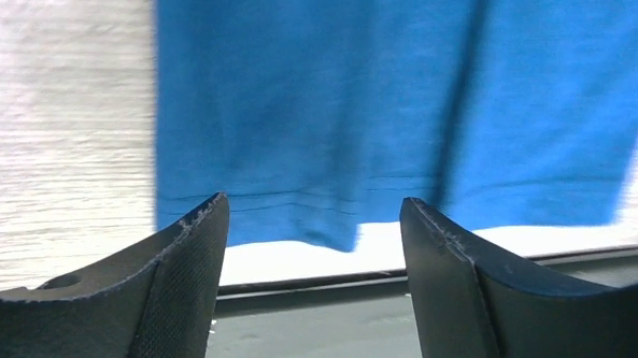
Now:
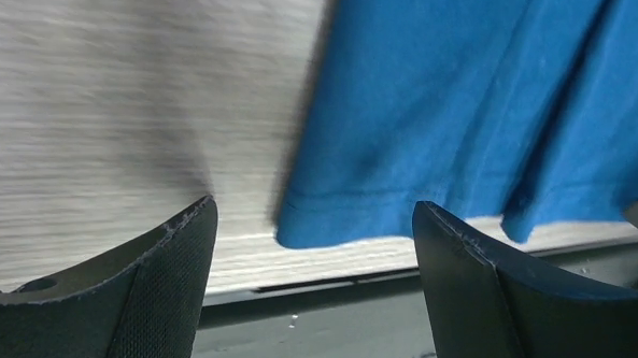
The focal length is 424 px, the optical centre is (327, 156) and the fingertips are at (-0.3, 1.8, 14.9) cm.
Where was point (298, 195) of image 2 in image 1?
[165, 199]
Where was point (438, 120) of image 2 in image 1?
[301, 120]
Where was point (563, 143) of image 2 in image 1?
[471, 138]
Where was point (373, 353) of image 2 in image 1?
out of view
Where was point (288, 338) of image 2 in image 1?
[213, 343]
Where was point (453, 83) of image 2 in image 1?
[308, 81]
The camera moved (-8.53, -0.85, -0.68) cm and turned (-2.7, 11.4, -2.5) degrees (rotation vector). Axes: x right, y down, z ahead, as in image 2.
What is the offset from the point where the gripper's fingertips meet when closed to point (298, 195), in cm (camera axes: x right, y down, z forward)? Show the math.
In image 1: (165, 199)
Lens distortion: small
Corrected for the turn = (165, 199) rotated by (2.7, -11.4, 2.5) degrees = (58, 173)
Disparity in x = 58 - 298 = -240 px
Pixels from centre = 58 - 327 = -269 px
Depth = (focal length * move right - pixels from centre * move ahead) / disparity = (424 * (-8.53) - (-269) * (-0.68)) / (-240) = (-3616.72 - 182.92) / (-240) = -3799.64 / (-240) = 15.8 cm
Right of the camera = (x - centre x) * depth / focal length = (298 - 327) * 15.8 / 424 = -1.1 cm
Down from the camera = (y - centre y) * depth / focal length = (195 - 156) * 15.8 / 424 = 1.5 cm
From the fingertips = (right, down, depth) - fingertips = (-1.1, 1.5, 15.8) - (-0.3, 1.8, 14.9) = (-0.8, -0.3, 0.9) cm
Between the fingers? maybe
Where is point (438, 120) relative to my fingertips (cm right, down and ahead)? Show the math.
In image 1: (301, 120)
Lens distortion: small
Corrected for the turn = (301, 120) rotated by (2.7, -11.4, 2.5) degrees = (216, 95)
Disparity in x = 216 - 438 = -222 px
Pixels from centre = 216 - 327 = -111 px
Depth = (focal length * move right - pixels from centre * move ahead) / disparity = (424 * (-8.53) - (-111) * (-0.68)) / (-222) = (-3616.72 - 75.48) / (-222) = -3692.2 / (-222) = 16.6 cm
Right of the camera = (x - centre x) * depth / focal length = (438 - 327) * 16.6 / 424 = 4.3 cm
Down from the camera = (y - centre y) * depth / focal length = (120 - 156) * 16.6 / 424 = -1.4 cm
From the fingertips = (right, down, depth) - fingertips = (4.3, -1.4, 16.6) - (-0.3, 1.8, 14.9) = (4.6, -3.2, 1.7) cm
Between the fingers? no
